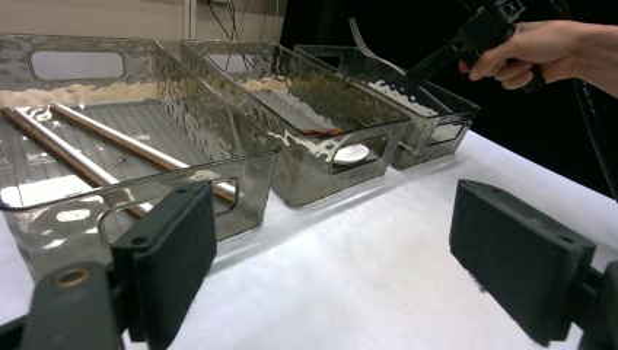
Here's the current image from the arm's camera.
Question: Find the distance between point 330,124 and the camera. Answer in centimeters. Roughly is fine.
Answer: ~45 cm

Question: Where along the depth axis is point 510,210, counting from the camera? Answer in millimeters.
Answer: ~80 mm

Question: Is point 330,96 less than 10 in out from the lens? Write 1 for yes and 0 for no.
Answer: 0

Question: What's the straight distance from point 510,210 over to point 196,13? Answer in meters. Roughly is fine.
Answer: ~1.19 m

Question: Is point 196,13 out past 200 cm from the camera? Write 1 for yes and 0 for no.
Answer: 0

